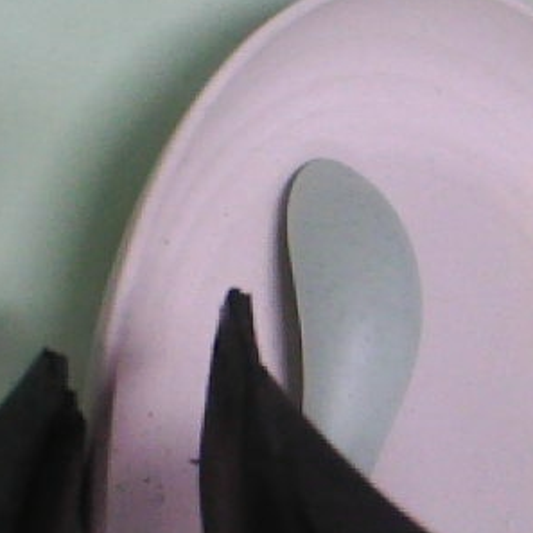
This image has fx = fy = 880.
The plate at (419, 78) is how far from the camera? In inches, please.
~8.8 in
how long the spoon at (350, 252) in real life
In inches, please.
~2.5 in
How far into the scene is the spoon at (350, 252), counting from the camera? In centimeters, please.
~18.4 cm
